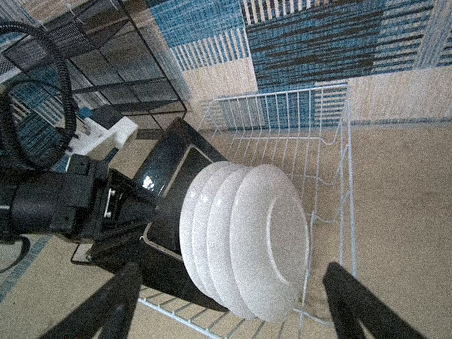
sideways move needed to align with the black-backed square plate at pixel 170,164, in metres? left: 0.083 m
